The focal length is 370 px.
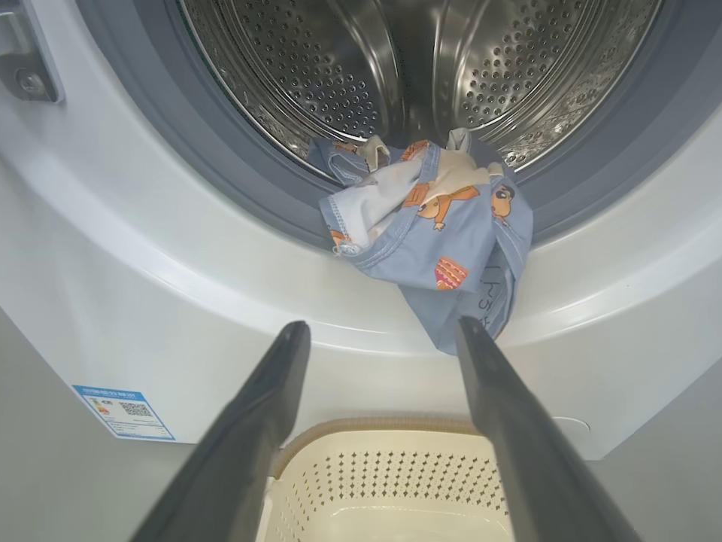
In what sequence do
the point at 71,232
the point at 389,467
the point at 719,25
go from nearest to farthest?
the point at 719,25 → the point at 71,232 → the point at 389,467

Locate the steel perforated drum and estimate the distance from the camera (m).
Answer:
(423, 60), 0.489 m

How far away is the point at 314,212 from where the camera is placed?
0.233 meters

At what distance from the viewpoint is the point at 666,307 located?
22.5 centimetres

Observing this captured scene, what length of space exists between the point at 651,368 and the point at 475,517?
22.4 centimetres

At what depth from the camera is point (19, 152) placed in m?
0.203

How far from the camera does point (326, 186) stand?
254 millimetres

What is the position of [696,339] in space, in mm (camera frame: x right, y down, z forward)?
(241, 50, 242)

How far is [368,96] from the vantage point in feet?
1.793

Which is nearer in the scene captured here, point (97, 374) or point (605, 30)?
point (97, 374)

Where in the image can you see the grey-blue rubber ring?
[213, 150]

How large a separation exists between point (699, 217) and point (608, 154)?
0.223ft

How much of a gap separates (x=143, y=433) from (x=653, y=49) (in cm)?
50.1

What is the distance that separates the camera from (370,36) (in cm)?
48.3

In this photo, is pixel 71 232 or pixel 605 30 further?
pixel 605 30

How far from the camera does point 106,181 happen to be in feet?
0.697

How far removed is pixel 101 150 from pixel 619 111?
30.8 cm

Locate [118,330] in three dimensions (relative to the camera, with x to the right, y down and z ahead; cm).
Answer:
(-16.7, 4.1, 26.6)

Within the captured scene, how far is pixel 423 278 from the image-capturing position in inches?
6.96
